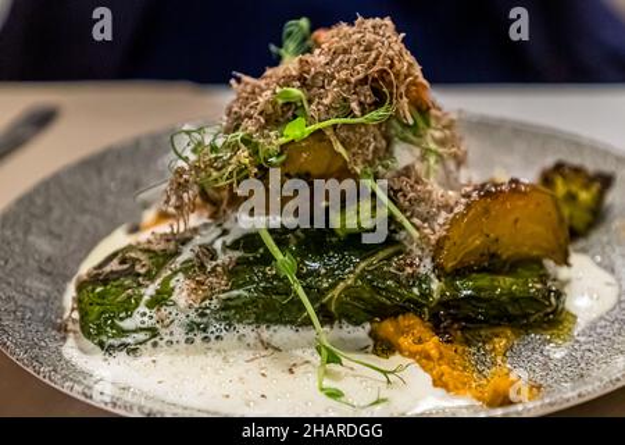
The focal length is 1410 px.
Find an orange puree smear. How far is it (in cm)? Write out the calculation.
Location: (454, 360)
Opposite edges: (374, 324), (535, 397)
Size in the image = √((535 − 374)² + (397 − 324)²) = 177 px
Physical size ≈ 5.0 cm
Distance from the camera = focal length × physical size ÷ size in the image = 1410 × 5.0 ÷ 177 = 39.8 cm
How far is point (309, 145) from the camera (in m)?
0.42
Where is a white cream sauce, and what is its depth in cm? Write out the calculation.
Location: (288, 360)
Opposite edges: (71, 360), (617, 298)
Size in the image = √((617 − 71)² + (360 − 298)²) = 550 px
Physical size ≈ 15.7 cm
Distance from the camera = focal length × physical size ÷ size in the image = 1410 × 15.7 ÷ 550 = 40.2 cm
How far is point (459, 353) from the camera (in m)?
0.41
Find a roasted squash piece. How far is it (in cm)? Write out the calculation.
Location: (503, 228)
Opposite edges: (436, 242), (561, 216)
Size in the image = √((561 − 436)² + (242 − 216)²) = 128 px
Physical size ≈ 3.9 cm
Distance from the camera = focal length × physical size ÷ size in the image = 1410 × 3.9 ÷ 128 = 43.0 cm
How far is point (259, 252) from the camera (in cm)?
42.8
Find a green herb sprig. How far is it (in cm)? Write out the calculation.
Location: (321, 335)
Opposite edges: (259, 231), (371, 405)
Size in the image = √((371 − 259)² + (405 − 231)²) = 207 px
Physical size ≈ 5.9 cm
Distance from the camera = focal length × physical size ÷ size in the image = 1410 × 5.9 ÷ 207 = 40.2 cm
